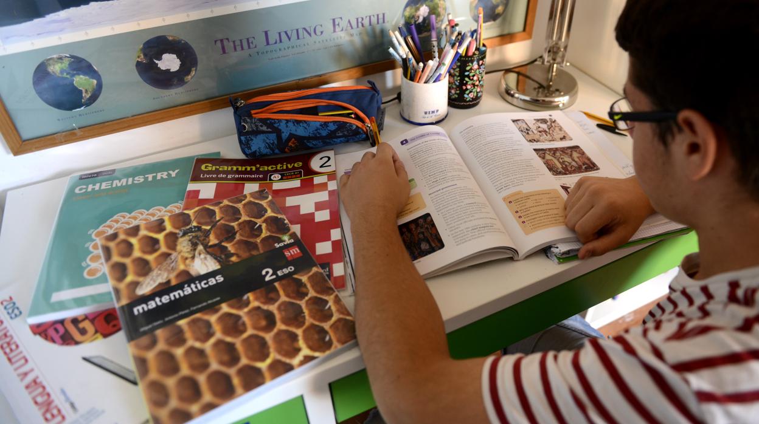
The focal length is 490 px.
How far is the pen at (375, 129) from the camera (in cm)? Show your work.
Opposite edges: (372, 116), (378, 145)
Actual span across the line of sight ≈ 5.8 cm
Span in the image = √((378 − 372)² + (145 − 116)²) = 30 px
Distance from the camera = focal length × actual span / span in the image = 490 × 5.8 / 30 = 94.7 cm
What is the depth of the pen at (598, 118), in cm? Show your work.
Opposite edges: (582, 113), (613, 123)
Actual span across the line of sight ≈ 7.0 cm
Span in the image = √((613 − 582)² + (123 − 113)²) = 33 px
Distance from the camera = focal length × actual span / span in the image = 490 × 7.0 / 33 = 103.9 cm
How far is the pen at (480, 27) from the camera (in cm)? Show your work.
Opposite edges: (480, 6), (479, 48)
Actual span across the line of sight ≈ 8.8 cm
Span in the image = √((480 − 479)² + (48 − 6)²) = 42 px
Distance from the camera = focal length × actual span / span in the image = 490 × 8.8 / 42 = 102.7 cm
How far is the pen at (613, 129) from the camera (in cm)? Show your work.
Opposite edges: (596, 123), (627, 135)
Actual span across the line of sight ≈ 6.9 cm
Span in the image = √((627 − 596)² + (135 − 123)²) = 33 px
Distance from the camera = focal length × actual span / span in the image = 490 × 6.9 / 33 = 102.5 cm
